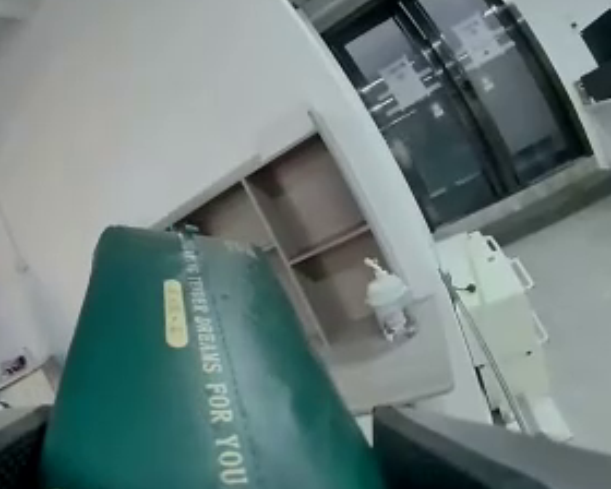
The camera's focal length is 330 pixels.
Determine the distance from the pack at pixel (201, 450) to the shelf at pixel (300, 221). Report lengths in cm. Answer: Around 96.8cm, point to point.
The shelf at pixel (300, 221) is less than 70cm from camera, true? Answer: No.
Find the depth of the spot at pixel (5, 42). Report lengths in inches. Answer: About 47.5in from the camera.
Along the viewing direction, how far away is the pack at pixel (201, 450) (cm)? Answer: Its depth is about 6.7cm.
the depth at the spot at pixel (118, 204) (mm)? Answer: Its depth is about 1211mm.
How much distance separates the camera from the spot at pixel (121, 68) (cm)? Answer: Somewhere near 106.5cm.
